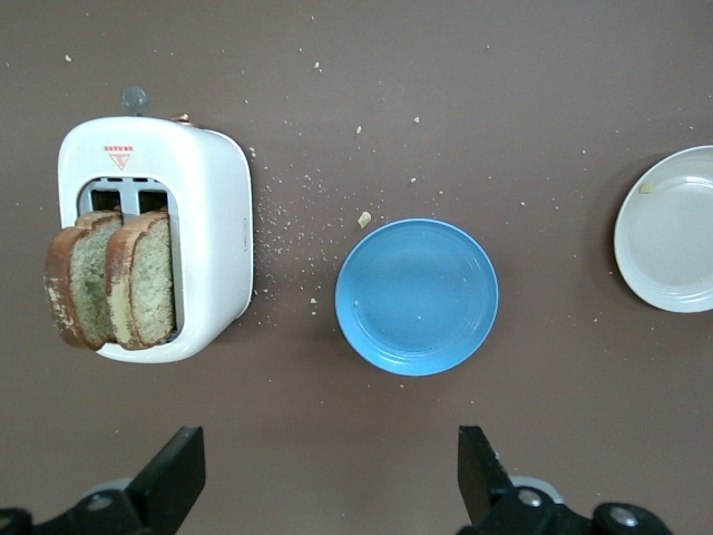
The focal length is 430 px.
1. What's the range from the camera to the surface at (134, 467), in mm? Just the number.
609
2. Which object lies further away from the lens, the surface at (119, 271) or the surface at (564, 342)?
surface at (564, 342)
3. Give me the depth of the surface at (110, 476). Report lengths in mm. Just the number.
613
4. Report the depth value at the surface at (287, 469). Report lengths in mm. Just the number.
607
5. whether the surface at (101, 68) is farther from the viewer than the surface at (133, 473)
no
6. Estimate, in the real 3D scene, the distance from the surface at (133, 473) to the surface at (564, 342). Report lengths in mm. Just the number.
624
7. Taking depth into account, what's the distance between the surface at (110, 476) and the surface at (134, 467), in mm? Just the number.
39
